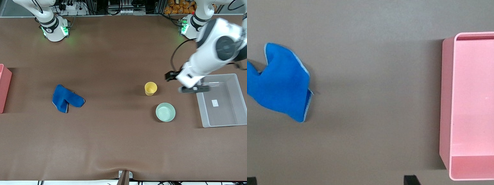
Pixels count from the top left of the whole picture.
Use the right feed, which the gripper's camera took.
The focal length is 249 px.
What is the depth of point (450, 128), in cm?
53.3
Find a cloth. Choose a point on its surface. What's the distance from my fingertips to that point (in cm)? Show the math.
Where the fingertips would meet: pixel (332, 179), depth ≈ 16.4 cm
Cloth: pixel (273, 89), depth ≈ 60.1 cm
Ahead = object depth - fingertip depth = 60.1 - 16.4 = 43.7 cm
Right of the fingertips ≈ -17.1 cm
Down from the fingertips ≈ -5.8 cm
Total distance = √(ahead² + right² + down²) = √(43.7² + (-17.1)² + (-5.8)²) = 47.3 cm
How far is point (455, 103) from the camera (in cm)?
61.6
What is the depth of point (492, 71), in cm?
59.9
